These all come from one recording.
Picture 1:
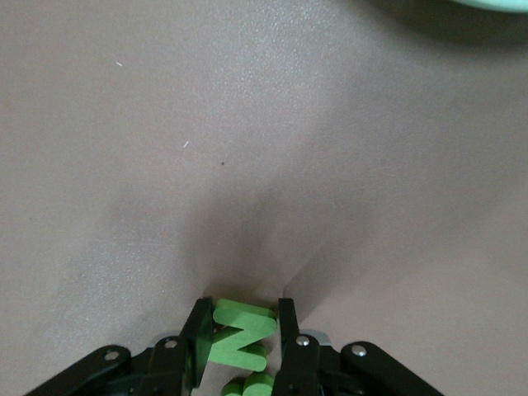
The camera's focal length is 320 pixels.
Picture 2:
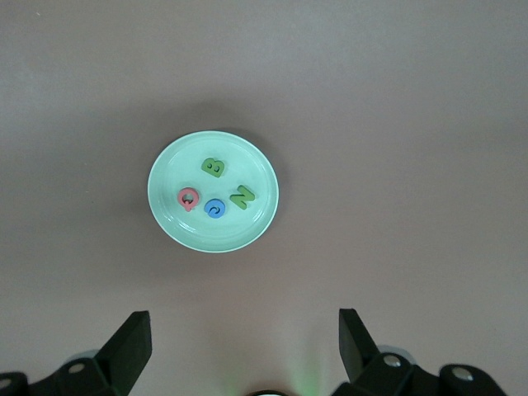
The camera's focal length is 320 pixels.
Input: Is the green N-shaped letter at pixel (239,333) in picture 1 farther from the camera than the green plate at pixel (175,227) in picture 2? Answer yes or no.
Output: No.
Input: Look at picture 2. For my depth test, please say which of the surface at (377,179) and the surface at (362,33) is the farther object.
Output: surface at (377,179)
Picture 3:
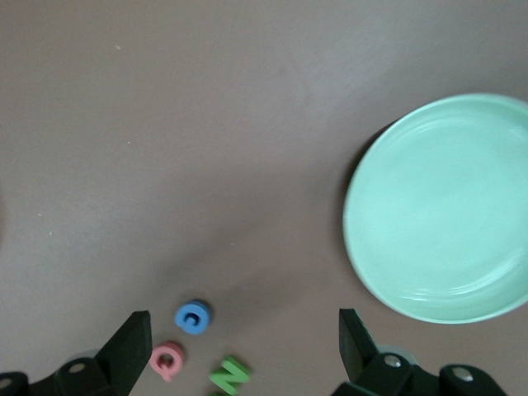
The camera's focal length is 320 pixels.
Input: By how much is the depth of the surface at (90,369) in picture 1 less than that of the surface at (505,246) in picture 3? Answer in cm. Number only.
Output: 19.4
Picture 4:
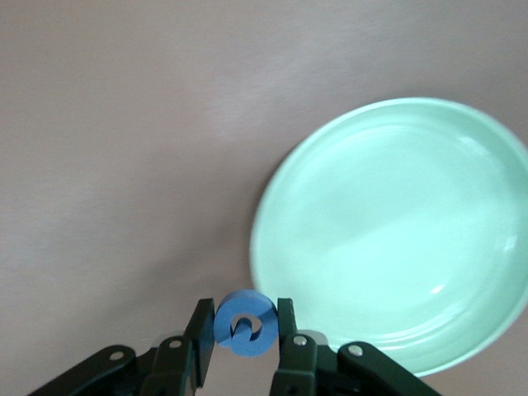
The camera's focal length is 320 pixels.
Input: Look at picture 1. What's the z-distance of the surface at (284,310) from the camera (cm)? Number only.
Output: 14.3
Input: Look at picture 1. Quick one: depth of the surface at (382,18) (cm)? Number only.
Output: 14.3
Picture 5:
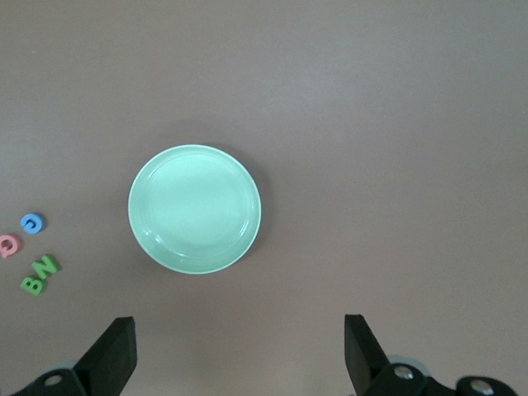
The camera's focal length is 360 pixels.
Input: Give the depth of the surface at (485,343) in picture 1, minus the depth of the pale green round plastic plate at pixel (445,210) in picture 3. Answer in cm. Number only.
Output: -12.1
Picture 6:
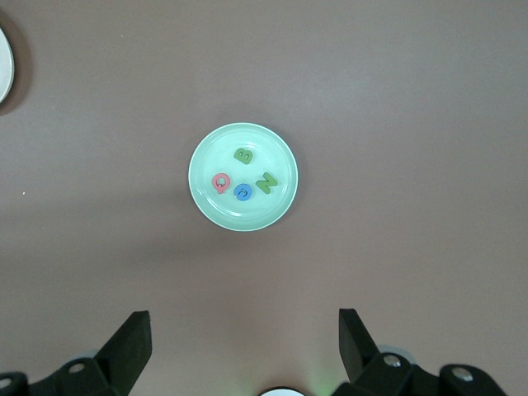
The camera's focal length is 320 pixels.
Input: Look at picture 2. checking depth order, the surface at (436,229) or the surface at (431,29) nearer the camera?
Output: surface at (431,29)
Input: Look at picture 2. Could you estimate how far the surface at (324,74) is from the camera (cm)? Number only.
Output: 45.5
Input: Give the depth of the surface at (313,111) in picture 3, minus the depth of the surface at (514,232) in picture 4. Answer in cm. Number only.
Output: 5.5
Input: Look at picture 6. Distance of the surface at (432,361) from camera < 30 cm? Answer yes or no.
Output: No.
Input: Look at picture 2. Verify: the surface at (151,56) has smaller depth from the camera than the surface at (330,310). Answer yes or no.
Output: Yes.
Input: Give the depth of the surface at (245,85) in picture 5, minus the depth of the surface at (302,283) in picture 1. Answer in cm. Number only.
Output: 35.9
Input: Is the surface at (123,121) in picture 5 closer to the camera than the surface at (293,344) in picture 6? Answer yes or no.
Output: Yes.
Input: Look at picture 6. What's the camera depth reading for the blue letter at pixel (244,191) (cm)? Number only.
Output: 60.1
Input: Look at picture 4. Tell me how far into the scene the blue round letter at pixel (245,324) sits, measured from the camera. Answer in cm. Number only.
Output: 15.3
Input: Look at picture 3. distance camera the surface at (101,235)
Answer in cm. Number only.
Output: 30.4
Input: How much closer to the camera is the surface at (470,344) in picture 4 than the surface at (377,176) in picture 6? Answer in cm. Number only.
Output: 36.7
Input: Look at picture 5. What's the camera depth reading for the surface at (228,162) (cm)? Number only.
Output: 53.0
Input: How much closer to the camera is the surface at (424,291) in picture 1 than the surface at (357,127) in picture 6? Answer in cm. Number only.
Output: 41.7
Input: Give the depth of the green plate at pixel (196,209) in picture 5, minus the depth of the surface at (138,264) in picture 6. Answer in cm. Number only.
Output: -9.0
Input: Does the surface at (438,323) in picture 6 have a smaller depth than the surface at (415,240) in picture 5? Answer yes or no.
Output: No.
